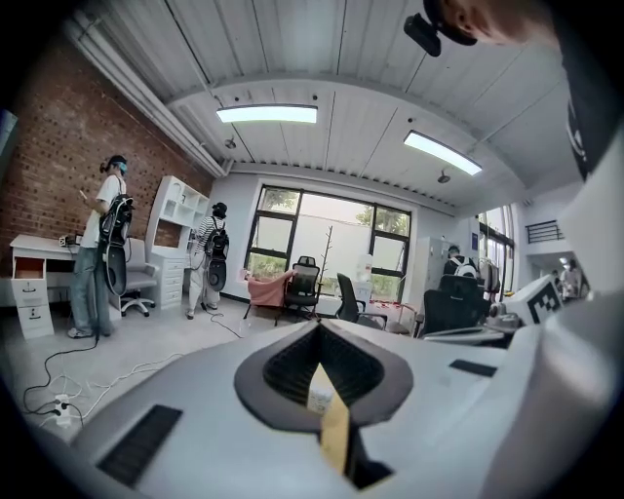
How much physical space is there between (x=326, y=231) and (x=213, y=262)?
2222mm

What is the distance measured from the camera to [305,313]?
2472 millimetres

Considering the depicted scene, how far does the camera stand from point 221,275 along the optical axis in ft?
6.64

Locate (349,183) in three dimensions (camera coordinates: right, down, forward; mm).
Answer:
(718, -1348, 2855)

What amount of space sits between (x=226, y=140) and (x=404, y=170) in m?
3.00

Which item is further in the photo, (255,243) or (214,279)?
(255,243)

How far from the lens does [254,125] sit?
1804 mm

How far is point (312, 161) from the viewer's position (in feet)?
8.60

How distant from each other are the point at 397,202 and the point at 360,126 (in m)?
1.92

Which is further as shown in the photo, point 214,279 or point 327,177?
point 327,177

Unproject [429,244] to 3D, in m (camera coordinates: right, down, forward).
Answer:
(2.231, -0.093, 2.449)

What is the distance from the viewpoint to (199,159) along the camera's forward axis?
84.49 inches

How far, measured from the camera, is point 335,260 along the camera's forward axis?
309.7cm

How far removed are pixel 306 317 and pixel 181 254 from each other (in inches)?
100.31

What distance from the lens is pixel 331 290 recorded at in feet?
9.97

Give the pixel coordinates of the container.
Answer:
[319, 397]

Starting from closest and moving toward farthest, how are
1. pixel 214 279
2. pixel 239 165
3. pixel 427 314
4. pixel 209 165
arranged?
pixel 427 314
pixel 214 279
pixel 209 165
pixel 239 165

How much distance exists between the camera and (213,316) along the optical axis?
183.1 centimetres
